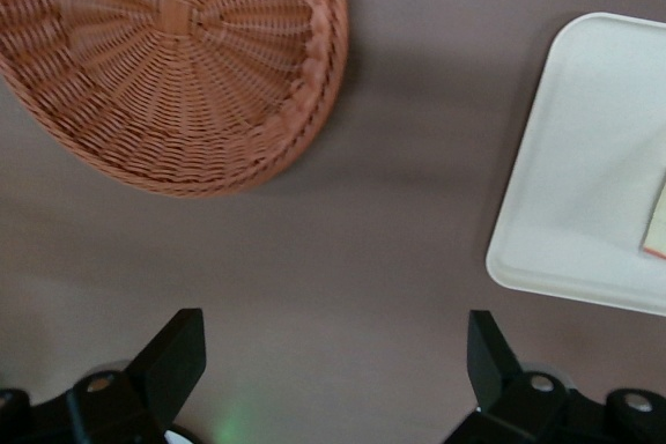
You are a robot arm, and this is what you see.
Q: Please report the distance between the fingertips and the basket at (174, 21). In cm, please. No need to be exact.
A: The gap is 31 centimeters.
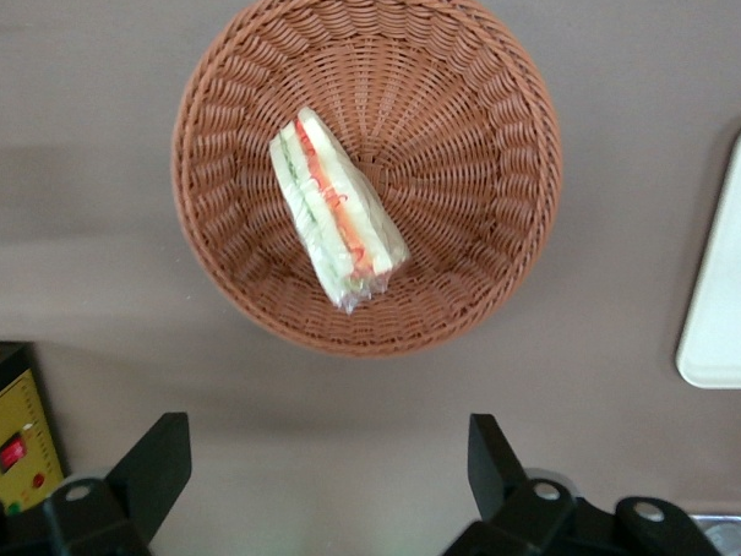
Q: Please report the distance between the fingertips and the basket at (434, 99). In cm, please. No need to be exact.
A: The gap is 28 centimeters.
